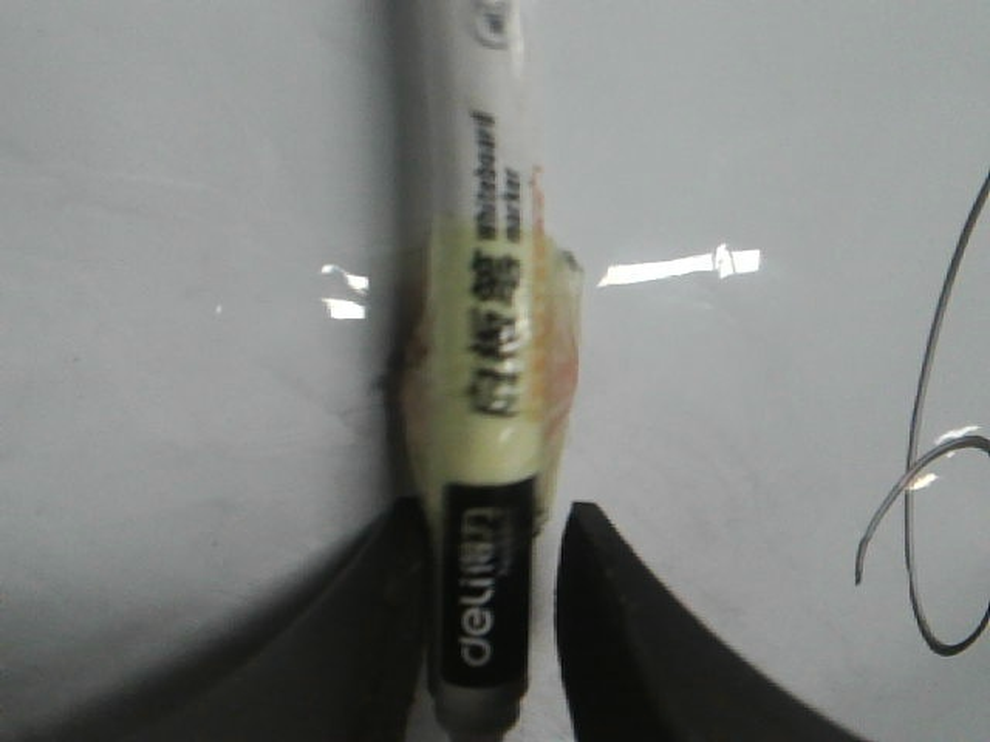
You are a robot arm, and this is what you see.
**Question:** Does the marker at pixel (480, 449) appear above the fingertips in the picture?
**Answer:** Yes.

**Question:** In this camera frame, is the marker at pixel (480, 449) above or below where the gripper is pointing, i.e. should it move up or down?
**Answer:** Looks like up.

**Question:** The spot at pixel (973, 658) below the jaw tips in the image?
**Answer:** Yes.

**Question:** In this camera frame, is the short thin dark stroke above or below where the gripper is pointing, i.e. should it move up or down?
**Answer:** Looks like up.

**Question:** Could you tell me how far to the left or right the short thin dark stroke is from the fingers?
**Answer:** About 10.4 cm to the right, I think.

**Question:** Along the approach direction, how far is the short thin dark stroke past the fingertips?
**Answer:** Around 6.9 cm to go.

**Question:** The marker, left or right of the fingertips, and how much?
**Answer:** Approximately 0.2 cm to the left.

